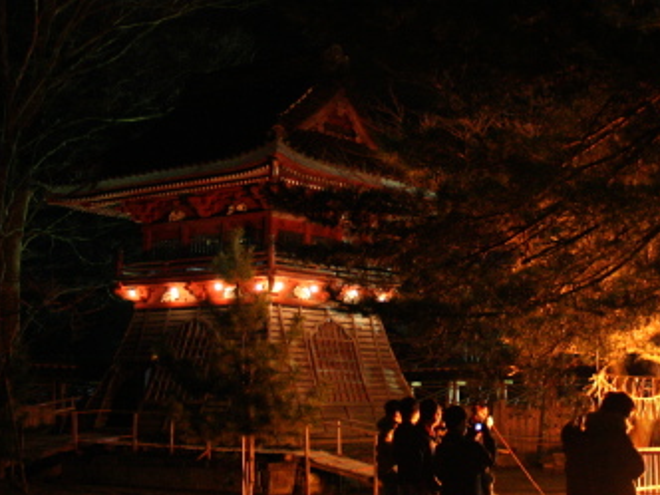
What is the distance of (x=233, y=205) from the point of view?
85.5 ft

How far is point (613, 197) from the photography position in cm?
762

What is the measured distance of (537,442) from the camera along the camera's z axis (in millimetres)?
26980

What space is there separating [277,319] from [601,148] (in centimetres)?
1714

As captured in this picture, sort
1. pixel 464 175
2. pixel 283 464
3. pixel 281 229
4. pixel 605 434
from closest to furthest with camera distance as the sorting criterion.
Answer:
pixel 605 434
pixel 464 175
pixel 283 464
pixel 281 229

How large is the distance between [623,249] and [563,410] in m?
19.4

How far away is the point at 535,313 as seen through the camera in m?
8.61

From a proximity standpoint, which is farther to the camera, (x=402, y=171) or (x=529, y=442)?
(x=529, y=442)

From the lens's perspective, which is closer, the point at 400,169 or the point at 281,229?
the point at 400,169

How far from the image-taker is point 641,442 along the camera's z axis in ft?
49.8

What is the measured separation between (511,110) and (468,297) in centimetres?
182

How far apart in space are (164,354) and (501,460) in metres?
12.4

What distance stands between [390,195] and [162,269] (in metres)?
17.4

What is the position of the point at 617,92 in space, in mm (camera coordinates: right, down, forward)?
(2328, -1260, 8189)

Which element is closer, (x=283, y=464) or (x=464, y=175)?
(x=464, y=175)

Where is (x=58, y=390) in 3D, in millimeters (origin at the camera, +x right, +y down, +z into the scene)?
(-7813, 4142, 31541)

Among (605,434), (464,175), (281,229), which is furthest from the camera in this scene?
(281,229)

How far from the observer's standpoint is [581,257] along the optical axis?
8.47 m

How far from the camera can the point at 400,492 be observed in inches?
430

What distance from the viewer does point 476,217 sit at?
855 cm

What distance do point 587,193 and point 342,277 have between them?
3.19m

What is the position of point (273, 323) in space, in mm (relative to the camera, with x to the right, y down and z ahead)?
(-1341, 1820, 25520)

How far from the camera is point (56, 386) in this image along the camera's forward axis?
3151cm
